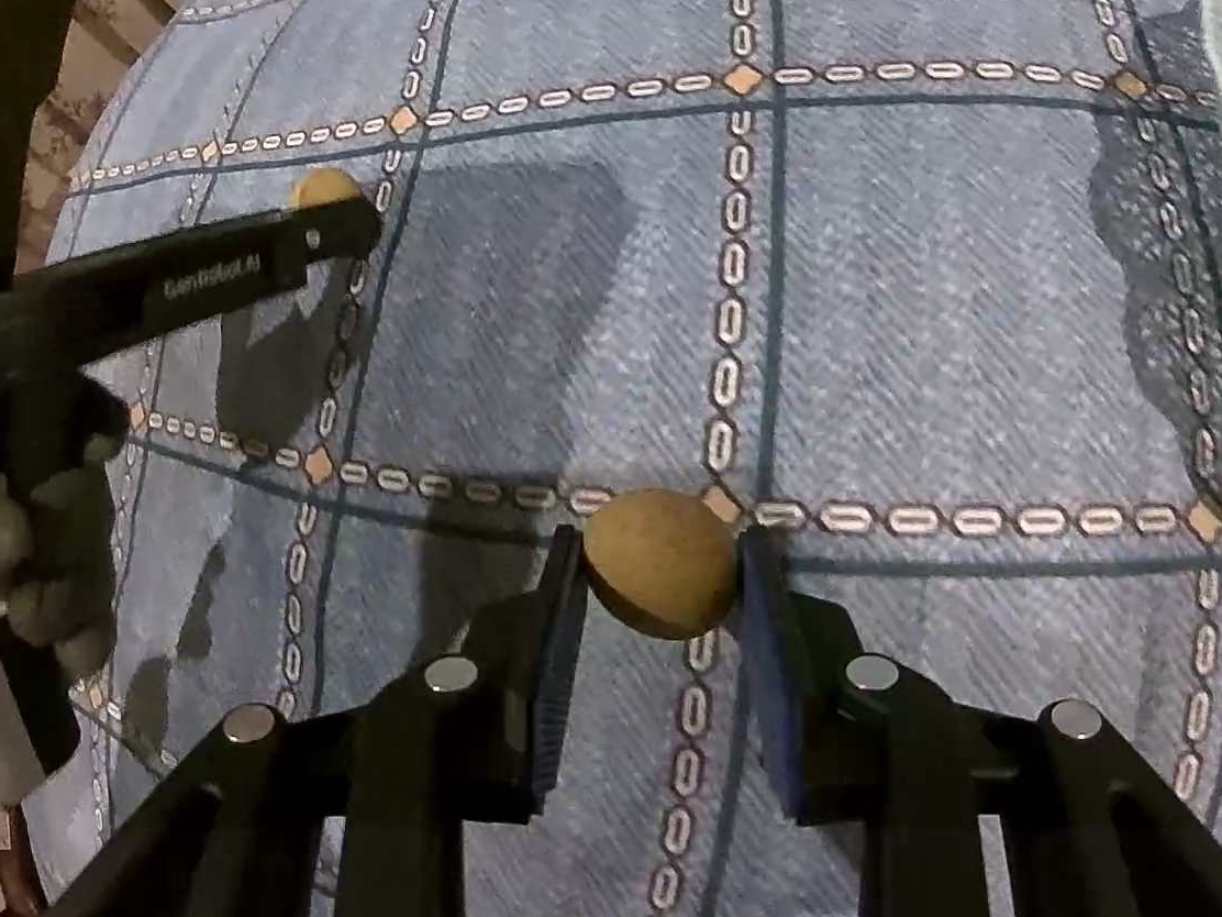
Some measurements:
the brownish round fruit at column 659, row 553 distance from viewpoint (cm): 11.1
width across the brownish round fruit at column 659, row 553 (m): 0.026
